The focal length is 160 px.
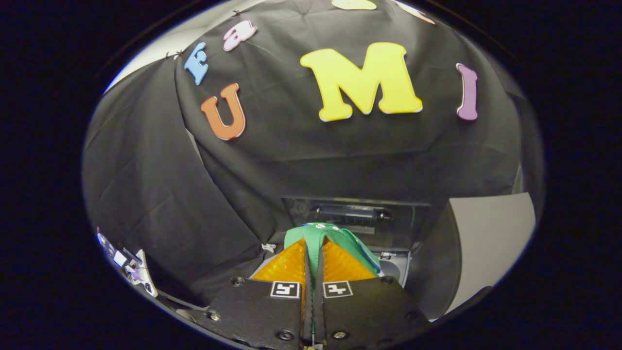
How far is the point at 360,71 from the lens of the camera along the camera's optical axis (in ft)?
1.189

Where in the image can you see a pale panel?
(490, 238)

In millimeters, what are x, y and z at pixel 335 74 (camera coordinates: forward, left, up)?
(392, -62, 374)

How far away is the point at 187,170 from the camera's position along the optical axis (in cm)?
66.8

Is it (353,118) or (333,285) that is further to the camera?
(353,118)

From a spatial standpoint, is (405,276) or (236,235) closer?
(405,276)

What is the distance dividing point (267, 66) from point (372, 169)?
2.052 ft

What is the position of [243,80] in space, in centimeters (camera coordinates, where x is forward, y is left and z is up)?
(47.0, 29.7, 45.5)

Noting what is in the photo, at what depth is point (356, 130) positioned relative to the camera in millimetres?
512

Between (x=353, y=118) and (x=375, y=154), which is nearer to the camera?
(x=353, y=118)

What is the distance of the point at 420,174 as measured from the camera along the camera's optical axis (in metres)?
0.546

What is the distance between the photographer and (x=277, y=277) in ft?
0.245

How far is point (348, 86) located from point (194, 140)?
2.797ft

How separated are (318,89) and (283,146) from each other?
306 millimetres

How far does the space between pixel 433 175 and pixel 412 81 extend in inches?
17.37

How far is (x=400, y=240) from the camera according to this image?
0.320 m

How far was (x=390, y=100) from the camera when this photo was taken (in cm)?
40.0

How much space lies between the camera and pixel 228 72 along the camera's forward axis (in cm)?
44.8
